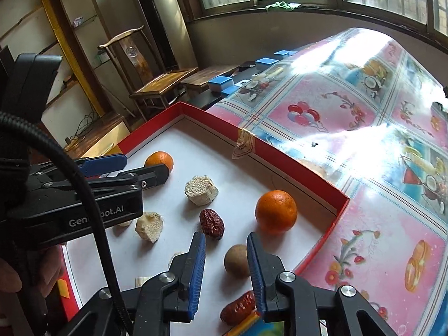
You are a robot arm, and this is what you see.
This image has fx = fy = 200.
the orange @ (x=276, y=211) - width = 3 centimeters
